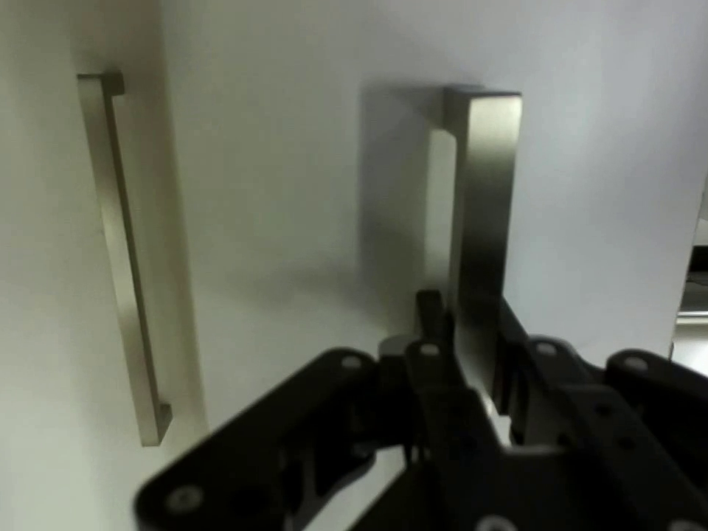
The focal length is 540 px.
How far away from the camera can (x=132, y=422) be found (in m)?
0.19

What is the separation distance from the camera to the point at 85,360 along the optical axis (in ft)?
0.59

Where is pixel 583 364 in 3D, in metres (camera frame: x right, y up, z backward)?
(0.053, -0.023, -0.124)

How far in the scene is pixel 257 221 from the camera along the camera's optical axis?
163mm

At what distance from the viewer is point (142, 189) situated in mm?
159

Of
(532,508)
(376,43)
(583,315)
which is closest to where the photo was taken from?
(532,508)

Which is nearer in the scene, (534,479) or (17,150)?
(534,479)

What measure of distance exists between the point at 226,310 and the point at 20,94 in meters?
0.08

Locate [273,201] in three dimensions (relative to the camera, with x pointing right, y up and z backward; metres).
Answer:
(-0.024, 0.019, -0.161)

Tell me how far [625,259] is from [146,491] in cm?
15.5

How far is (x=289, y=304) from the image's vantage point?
17.2cm

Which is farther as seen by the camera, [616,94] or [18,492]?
[18,492]

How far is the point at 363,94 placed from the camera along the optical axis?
0.498 ft

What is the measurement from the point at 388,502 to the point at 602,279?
0.12 metres

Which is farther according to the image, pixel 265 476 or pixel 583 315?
pixel 583 315

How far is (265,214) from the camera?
0.16 m

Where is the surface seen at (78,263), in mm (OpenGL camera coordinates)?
(-85, 1, -167)

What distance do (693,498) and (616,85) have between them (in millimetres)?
121

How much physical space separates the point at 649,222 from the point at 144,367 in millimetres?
165

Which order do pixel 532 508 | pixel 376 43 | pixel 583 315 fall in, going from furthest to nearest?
pixel 583 315
pixel 376 43
pixel 532 508

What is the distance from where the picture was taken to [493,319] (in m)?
0.14

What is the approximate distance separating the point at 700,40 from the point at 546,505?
0.14 metres

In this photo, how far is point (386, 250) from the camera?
168 millimetres
